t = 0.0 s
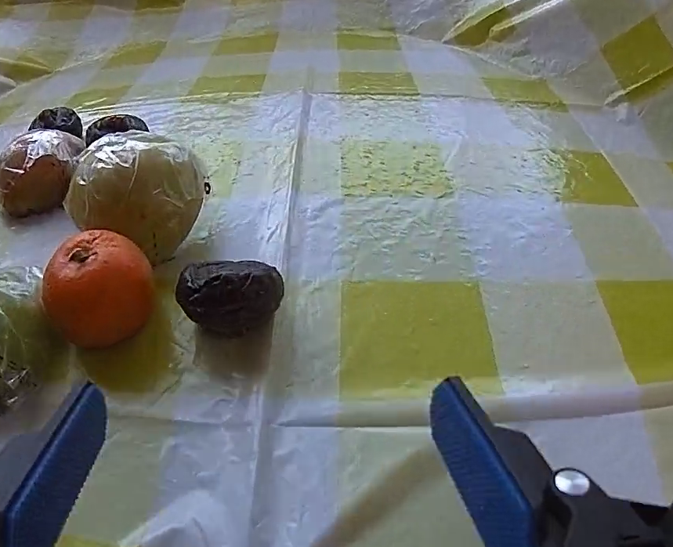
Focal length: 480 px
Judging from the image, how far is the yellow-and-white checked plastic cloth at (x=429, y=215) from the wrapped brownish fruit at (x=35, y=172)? Best guess: 20.5 cm.
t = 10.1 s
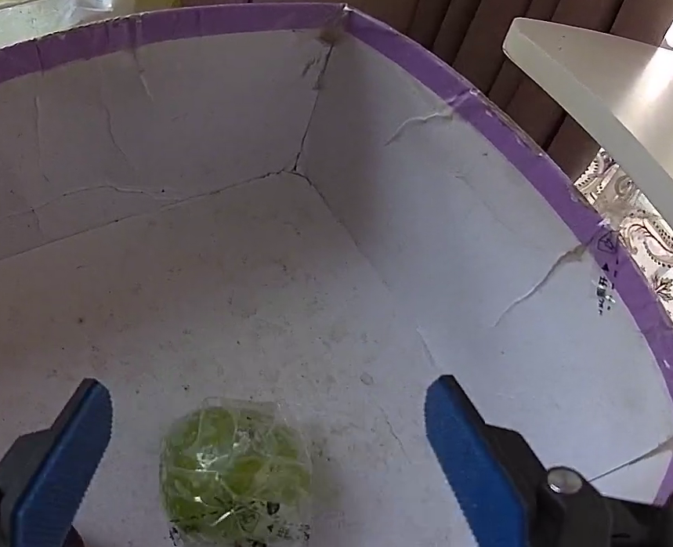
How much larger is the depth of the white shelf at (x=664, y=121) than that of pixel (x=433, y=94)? Something like 3.9 cm.
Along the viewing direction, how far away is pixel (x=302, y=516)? Maybe 15.8 cm.
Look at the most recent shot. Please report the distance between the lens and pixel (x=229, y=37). 19.0 cm, roughly.
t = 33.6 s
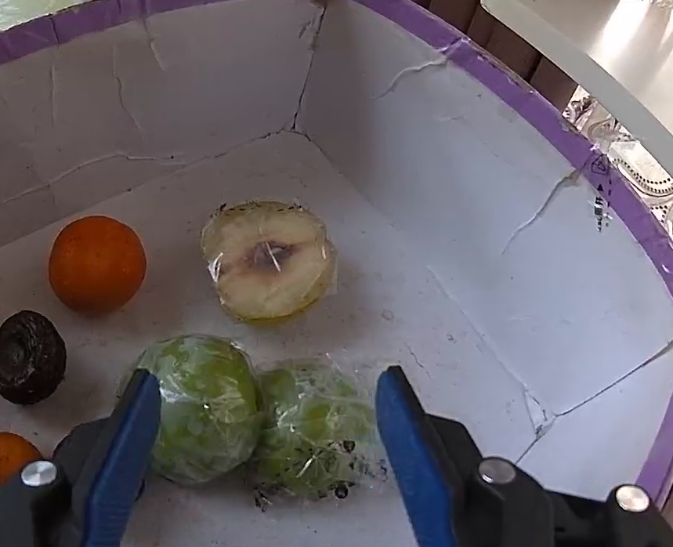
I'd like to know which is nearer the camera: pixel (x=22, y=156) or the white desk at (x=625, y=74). pixel (x=22, y=156)
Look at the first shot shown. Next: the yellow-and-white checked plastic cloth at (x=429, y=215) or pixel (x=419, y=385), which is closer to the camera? Pixel (x=419, y=385) is closest.
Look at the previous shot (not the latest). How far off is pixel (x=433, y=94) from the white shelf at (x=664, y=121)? Roughly 16.8 cm.
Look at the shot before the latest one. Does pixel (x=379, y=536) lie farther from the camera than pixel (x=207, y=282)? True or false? false
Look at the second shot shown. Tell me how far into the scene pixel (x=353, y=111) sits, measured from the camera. Close to 23.7 cm.
